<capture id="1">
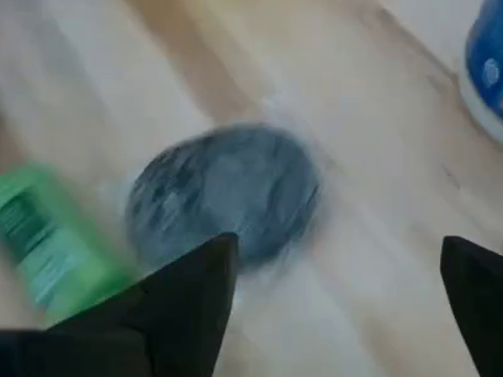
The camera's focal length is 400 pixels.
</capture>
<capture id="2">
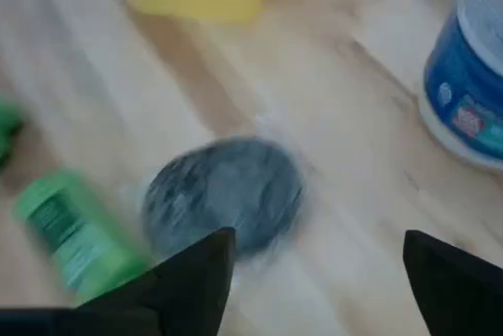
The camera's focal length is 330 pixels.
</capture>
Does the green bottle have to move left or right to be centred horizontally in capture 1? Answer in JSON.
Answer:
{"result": "right"}
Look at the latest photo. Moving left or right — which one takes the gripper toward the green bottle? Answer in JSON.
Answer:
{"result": "left"}
